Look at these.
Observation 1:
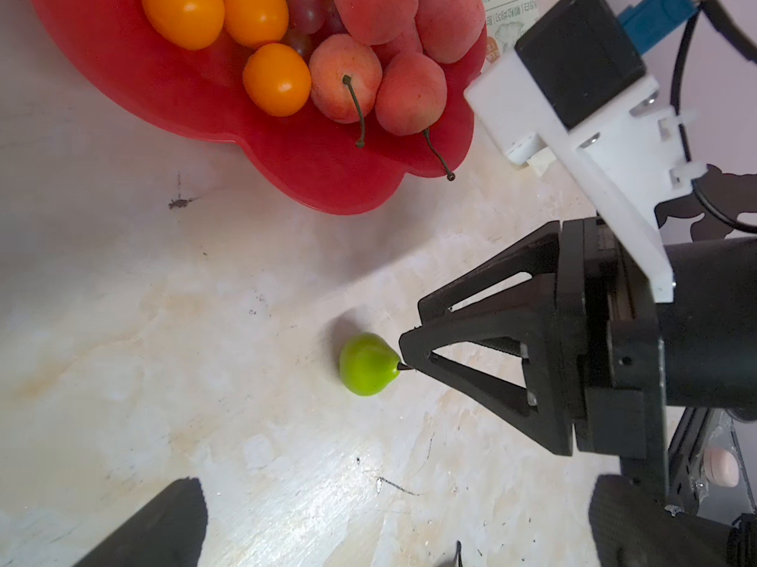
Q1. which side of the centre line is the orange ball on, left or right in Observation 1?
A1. left

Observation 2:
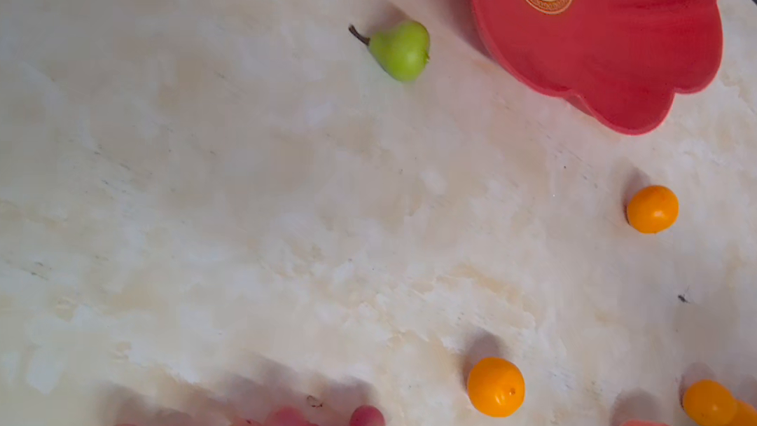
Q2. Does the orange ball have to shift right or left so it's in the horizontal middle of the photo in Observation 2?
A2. left

